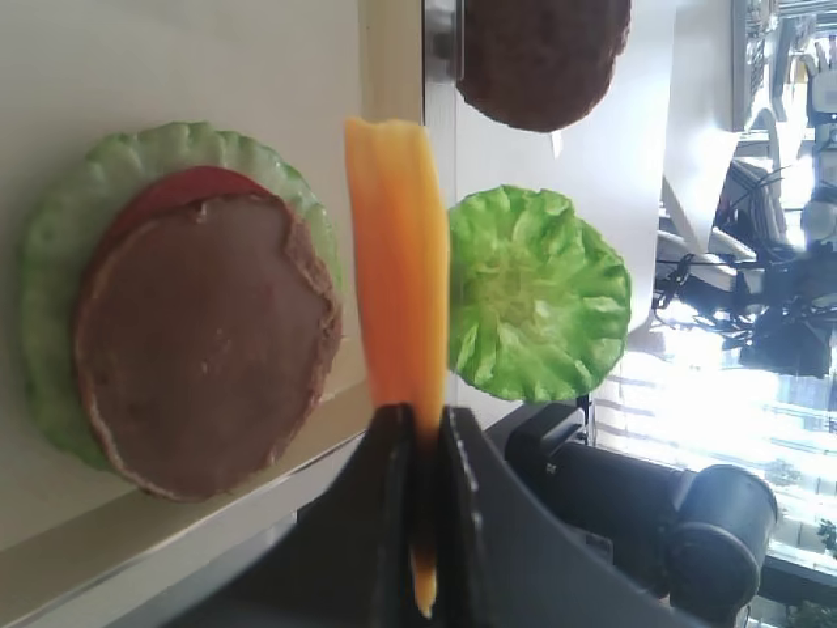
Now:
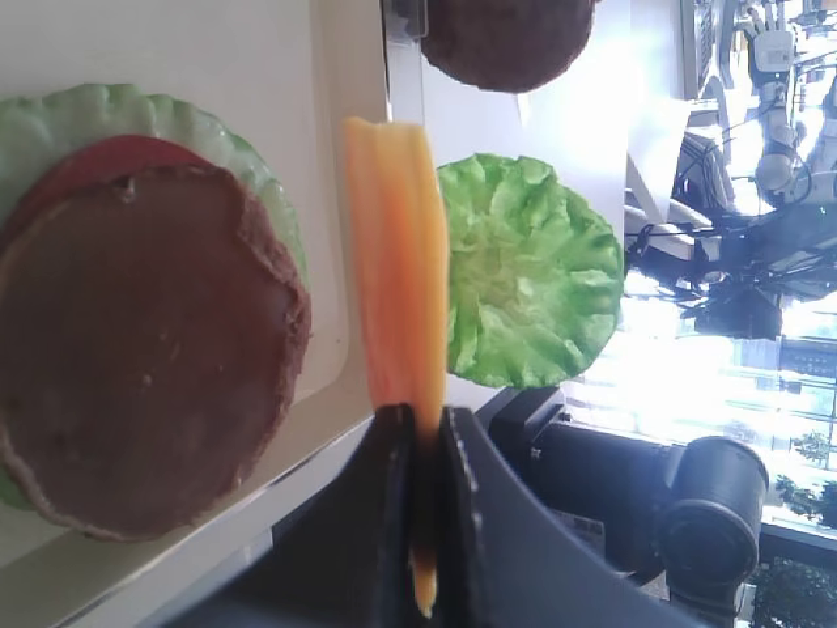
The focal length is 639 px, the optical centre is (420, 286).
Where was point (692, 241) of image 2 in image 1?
[734, 272]
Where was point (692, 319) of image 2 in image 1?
[736, 352]
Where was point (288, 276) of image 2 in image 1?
[324, 288]
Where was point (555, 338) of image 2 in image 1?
[566, 358]
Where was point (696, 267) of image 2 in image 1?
[737, 299]
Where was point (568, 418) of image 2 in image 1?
[585, 437]
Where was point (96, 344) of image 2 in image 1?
[167, 335]
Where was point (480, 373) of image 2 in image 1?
[497, 386]
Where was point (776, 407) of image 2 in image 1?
[823, 449]
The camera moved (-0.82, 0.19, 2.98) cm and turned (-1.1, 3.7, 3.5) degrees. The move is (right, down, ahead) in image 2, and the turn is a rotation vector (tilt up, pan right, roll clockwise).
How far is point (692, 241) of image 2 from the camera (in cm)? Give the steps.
Same point in image 1: (734, 272)
Lens distortion: small
Without the rotation = (734, 272) rotated by (1.1, -3.7, -3.5) degrees = (683, 243)
Parallax in x = 683 - 692 = -9 px, too small to triangulate
Depth by eye ≈ 136.7 cm
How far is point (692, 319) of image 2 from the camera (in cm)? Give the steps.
Same point in image 1: (736, 352)
Lens distortion: small
Without the rotation = (736, 352) rotated by (1.1, -3.7, -3.5) degrees = (689, 320)
Parallax in x = 689 - 692 = -3 px, too small to triangulate
Depth by eye ≈ 330.2 cm
